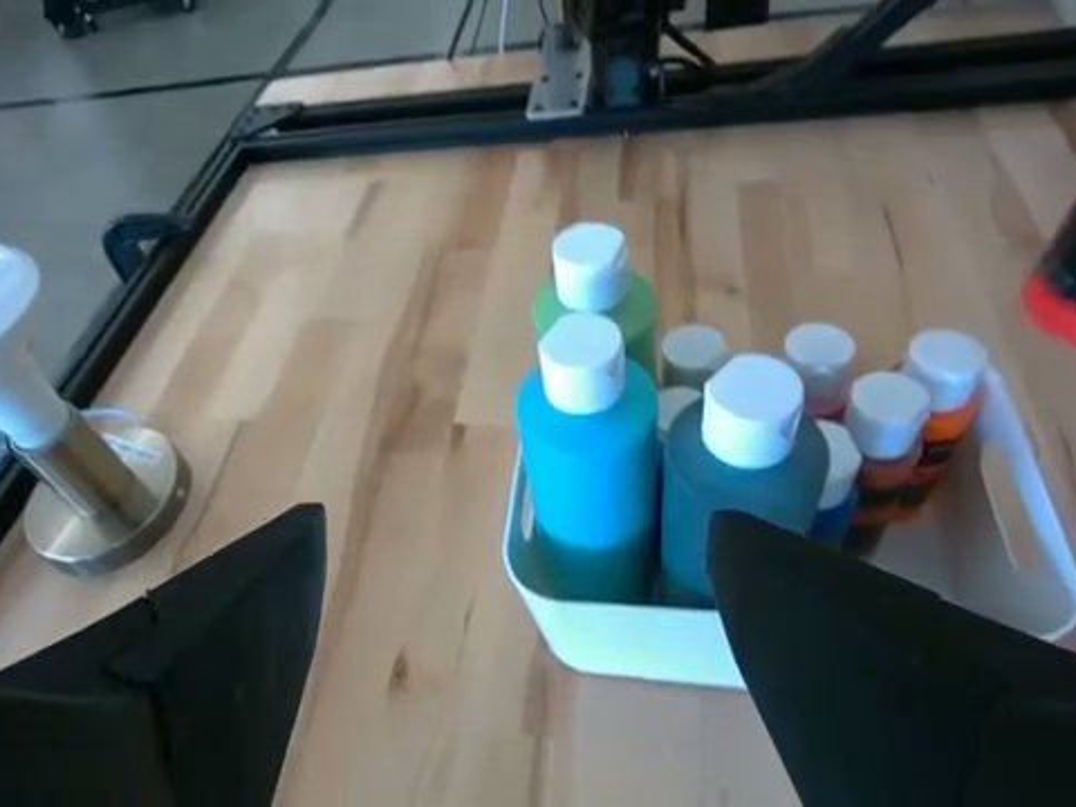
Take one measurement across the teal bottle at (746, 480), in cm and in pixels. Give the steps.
Actual size ~ 4.7 cm
Edge pixels: (662, 480), (823, 480)
Size in pixels = 823 - 662 = 161 px
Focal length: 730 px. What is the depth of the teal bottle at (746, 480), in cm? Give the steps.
Distance from the camera = focal length * actual size / size in pixels = 730 * 4.7 / 161 = 21.3 cm
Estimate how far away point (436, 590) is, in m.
0.37
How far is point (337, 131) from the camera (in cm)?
69.2
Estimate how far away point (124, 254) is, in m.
0.62
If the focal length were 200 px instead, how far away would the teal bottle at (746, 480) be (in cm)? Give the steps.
Distance from the camera = focal length * actual size / size in pixels = 200 * 4.7 / 161 = 5.8 cm
